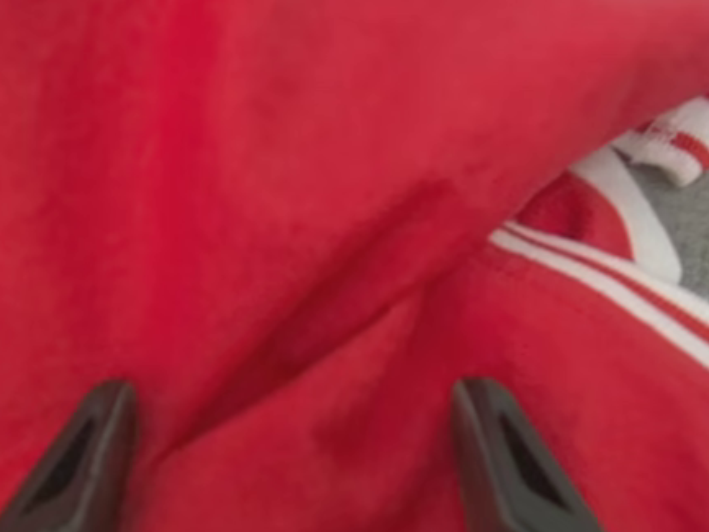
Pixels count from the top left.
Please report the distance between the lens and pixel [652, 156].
Approximately 13.5 centimetres.
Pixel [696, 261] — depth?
Approximately 13.2 centimetres.
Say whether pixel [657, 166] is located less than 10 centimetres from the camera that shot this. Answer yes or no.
No.
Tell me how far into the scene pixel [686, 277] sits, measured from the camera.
Approximately 13.0 centimetres.
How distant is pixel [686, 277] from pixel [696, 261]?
Approximately 0.3 centimetres.
